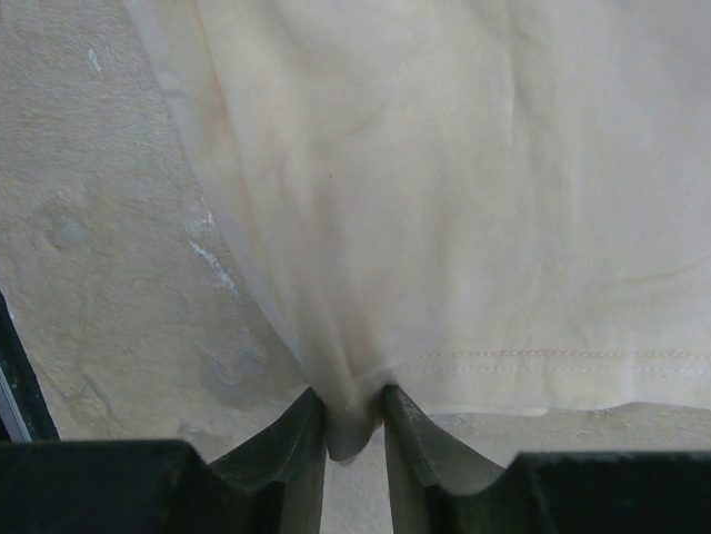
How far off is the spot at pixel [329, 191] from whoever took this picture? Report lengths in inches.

5.0 in.

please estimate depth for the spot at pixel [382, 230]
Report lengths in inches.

5.2 in.

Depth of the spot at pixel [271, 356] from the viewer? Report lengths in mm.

146 mm.

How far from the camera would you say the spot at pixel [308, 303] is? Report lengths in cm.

13.7 cm.

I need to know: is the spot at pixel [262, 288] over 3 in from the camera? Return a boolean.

True

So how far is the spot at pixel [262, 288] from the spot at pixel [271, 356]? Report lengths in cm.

2.4 cm.

